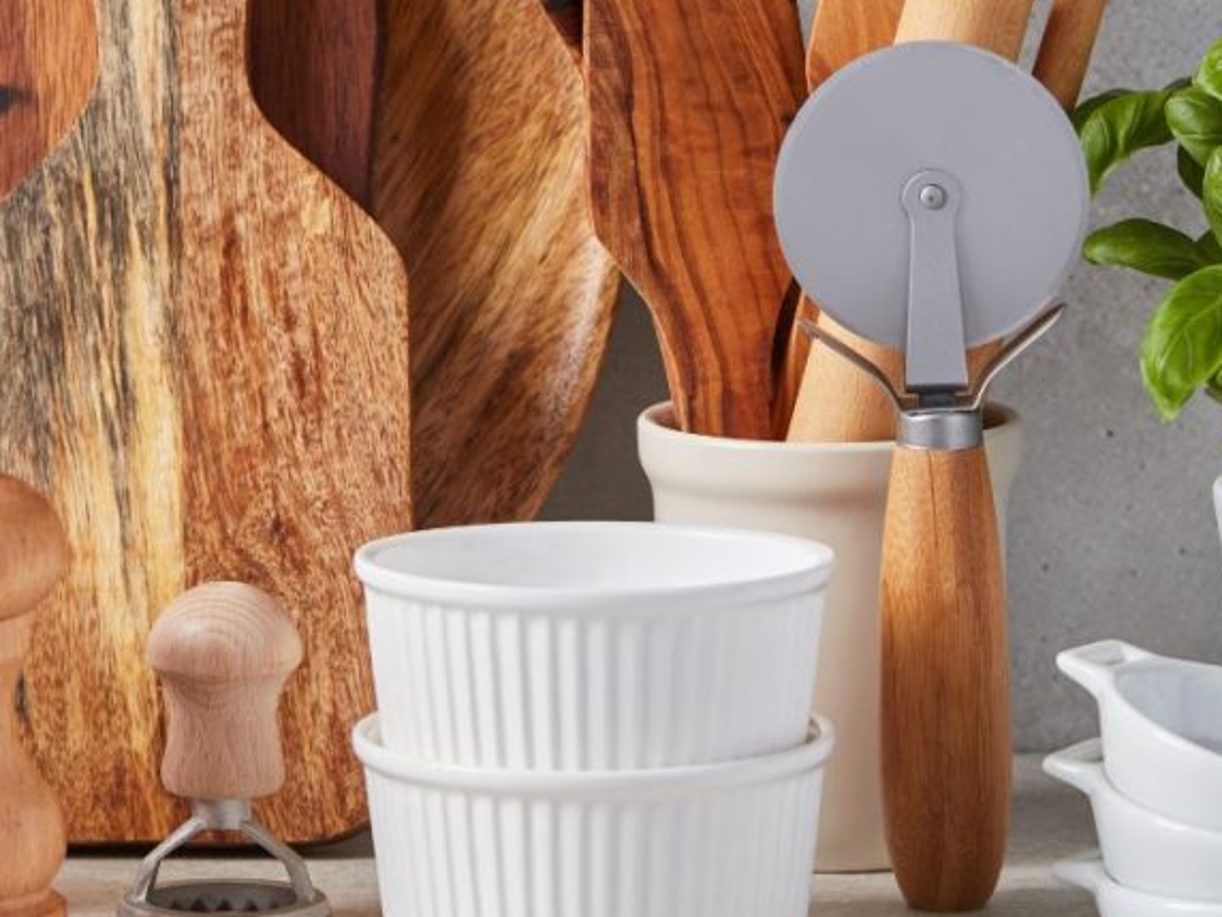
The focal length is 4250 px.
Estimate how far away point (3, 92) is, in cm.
129.2
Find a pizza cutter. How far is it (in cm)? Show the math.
Location: (936, 276)
Edges: (930, 41), (951, 907)
Size in pixels = √((951 - 930)² + (907 - 41)²) = 866 px
True size ≈ 23.1 cm
Distance from the camera = focal length · true size / size in pixels = 4250 · 23.1 / 866 = 113.4 cm
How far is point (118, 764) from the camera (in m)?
1.244
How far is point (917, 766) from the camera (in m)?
1.143
